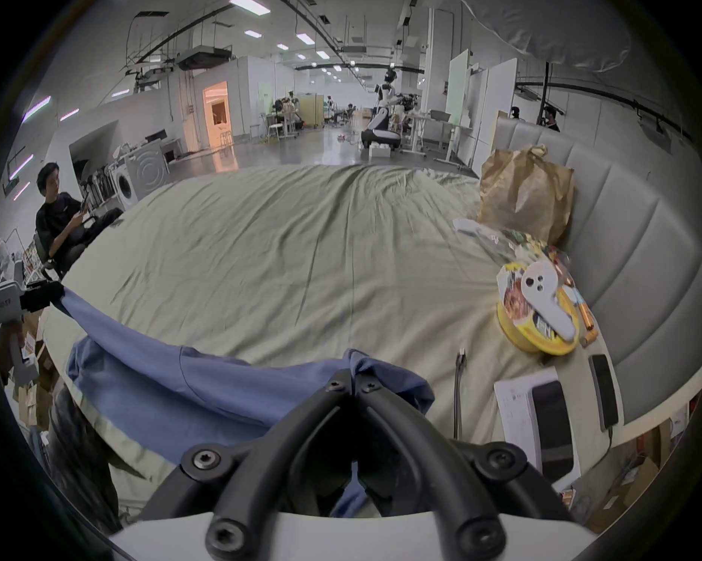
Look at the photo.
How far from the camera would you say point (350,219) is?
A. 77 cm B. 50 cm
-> B.
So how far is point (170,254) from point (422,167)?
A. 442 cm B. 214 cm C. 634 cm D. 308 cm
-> D.
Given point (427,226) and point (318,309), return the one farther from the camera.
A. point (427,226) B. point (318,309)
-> A.
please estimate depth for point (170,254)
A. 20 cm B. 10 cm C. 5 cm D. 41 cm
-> D.
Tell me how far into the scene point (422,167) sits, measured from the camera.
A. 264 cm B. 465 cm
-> A.
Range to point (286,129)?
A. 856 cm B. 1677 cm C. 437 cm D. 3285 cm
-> C.
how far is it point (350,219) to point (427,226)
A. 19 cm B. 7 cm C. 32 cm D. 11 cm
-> A.
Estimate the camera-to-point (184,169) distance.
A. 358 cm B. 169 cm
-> A.
